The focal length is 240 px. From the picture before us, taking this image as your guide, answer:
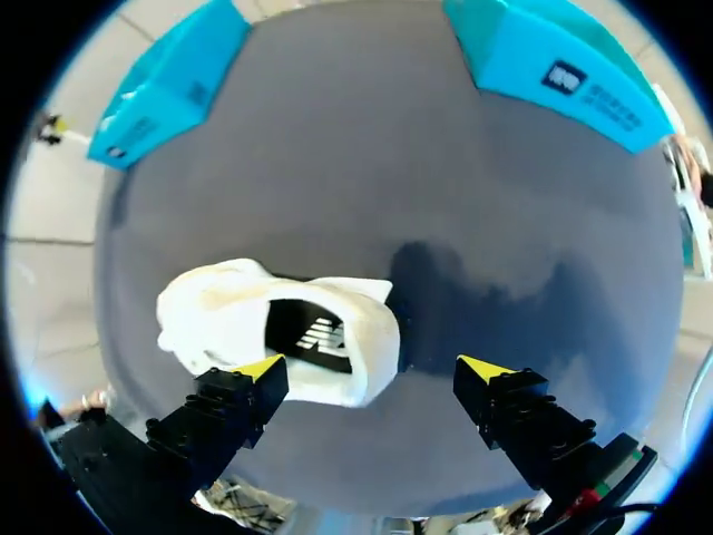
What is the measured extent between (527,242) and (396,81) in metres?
0.24

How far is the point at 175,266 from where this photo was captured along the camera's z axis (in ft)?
0.83

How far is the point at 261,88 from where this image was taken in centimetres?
23.3

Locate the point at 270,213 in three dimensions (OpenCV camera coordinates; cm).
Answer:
(-11.2, -6.7, 23.5)

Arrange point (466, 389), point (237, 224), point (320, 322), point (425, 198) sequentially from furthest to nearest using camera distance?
point (237, 224) > point (425, 198) > point (320, 322) > point (466, 389)

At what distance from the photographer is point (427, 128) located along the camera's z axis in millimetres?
215

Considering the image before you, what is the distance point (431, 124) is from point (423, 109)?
2.3 centimetres

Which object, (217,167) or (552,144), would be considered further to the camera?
(217,167)

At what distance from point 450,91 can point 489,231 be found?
0.592 feet

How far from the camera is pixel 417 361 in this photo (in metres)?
0.22

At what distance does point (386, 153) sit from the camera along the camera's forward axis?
0.22 meters

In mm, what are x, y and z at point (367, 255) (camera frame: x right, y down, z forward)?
(-4, -18, 225)

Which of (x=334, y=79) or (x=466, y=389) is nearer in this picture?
(x=466, y=389)

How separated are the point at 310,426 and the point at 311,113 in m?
0.38

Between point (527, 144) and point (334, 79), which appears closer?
point (527, 144)

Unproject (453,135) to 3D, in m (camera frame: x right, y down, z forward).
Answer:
(0.090, -0.152, 0.212)

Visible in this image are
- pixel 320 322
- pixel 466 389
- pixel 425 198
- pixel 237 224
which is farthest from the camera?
pixel 237 224

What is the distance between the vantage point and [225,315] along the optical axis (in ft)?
0.50

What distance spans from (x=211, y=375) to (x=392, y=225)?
0.634ft

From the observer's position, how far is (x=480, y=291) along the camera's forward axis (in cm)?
21.5

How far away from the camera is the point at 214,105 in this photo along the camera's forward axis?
0.24 metres

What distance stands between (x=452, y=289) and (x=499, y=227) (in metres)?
0.08

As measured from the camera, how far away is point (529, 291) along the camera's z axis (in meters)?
0.21
